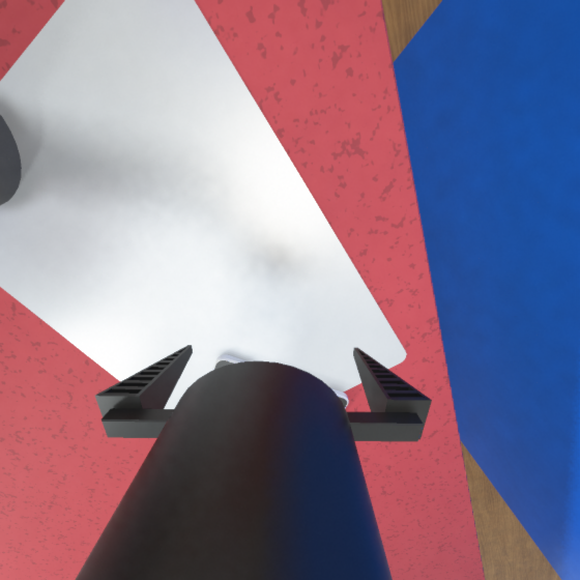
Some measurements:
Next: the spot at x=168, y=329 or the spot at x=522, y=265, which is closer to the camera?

The spot at x=168, y=329.

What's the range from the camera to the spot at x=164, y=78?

Around 15.1cm.

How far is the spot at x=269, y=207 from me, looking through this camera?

Around 18.3cm.

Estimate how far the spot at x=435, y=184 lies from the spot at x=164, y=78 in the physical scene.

Around 73.6cm.

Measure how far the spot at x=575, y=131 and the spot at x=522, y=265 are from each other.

Around 25.4cm.

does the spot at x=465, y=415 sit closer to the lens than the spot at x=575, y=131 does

No.

